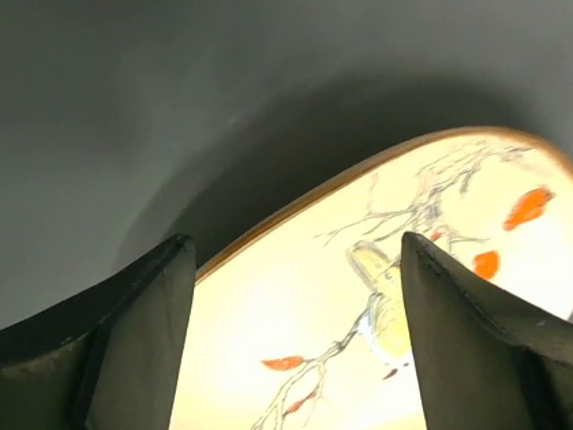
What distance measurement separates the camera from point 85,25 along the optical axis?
0.136m

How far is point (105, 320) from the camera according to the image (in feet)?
0.288

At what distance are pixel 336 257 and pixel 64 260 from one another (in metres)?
0.099

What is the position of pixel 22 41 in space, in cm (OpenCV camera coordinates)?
(-6.8, -4.5, 13.4)

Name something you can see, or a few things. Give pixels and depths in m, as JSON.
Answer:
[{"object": "branch", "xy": [416, 212], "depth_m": 0.208}]

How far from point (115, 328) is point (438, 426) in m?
0.066

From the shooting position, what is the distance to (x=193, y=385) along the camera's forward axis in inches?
8.56

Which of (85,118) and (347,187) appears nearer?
(85,118)

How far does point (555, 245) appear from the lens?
0.773 feet

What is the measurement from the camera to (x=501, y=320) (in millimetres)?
85

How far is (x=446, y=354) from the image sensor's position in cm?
10.1

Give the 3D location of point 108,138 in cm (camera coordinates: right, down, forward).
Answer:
(-5.4, -2.3, 15.9)

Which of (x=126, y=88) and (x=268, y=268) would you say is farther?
(x=268, y=268)

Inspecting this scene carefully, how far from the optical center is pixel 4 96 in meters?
0.142

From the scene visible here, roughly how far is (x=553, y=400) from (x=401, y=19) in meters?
0.133

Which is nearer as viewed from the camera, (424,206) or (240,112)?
(240,112)

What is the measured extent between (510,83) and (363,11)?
7.1 centimetres

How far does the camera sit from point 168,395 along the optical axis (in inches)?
4.91
